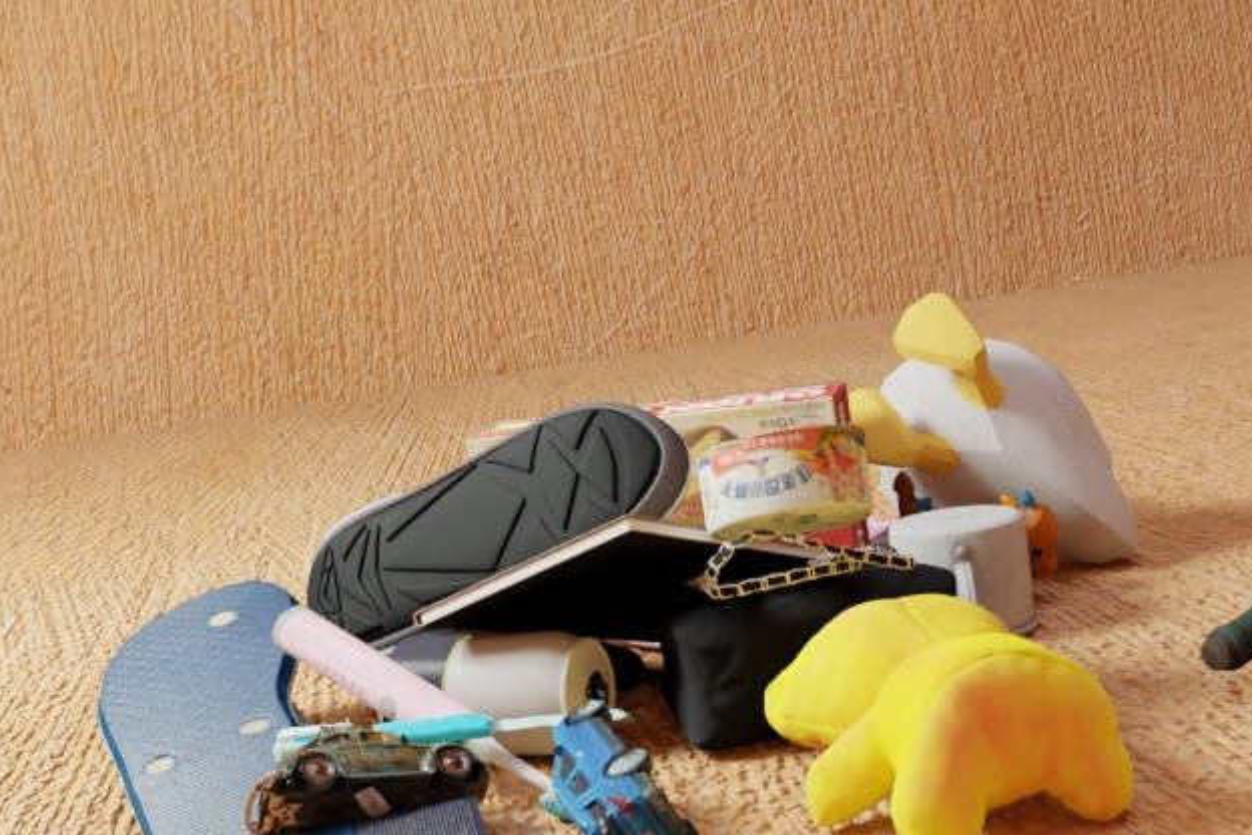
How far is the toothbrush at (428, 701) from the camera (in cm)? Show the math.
Edge pixels: (276, 619), (550, 790)
Physical size across the line of sight ≈ 16.1 cm
Size in pixels = √((550 - 276)² + (790 - 619)²) = 323 px
Focal length ≈ 1840 px
Depth = focal length × physical size / size in pixels = 1840 × 16.1 / 323 = 91.7 cm
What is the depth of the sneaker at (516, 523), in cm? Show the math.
Edge pixels: (304, 603), (681, 437)
Physical size across the line of sight ≈ 23.6 cm
Size in pixels = √((681 - 304)² + (603 - 437)²) = 412 px
Depth = focal length × physical size / size in pixels = 1840 × 23.6 / 412 = 105.4 cm
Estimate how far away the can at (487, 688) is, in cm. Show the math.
Edge pixels: (384, 652), (609, 655)
Physical size across the line of sight ≈ 11.8 cm
Size in pixels = √((609 - 384)² + (655 - 652)²) = 225 px
Depth = focal length × physical size / size in pixels = 1840 × 11.8 / 225 = 96.5 cm
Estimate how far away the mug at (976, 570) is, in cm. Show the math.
Edge pixels: (897, 519), (1038, 625)
Physical size across the line of sight ≈ 10.2 cm
Size in pixels = √((1038 - 897)² + (625 - 519)²) = 176 px
Depth = focal length × physical size / size in pixels = 1840 × 10.2 / 176 = 106.6 cm
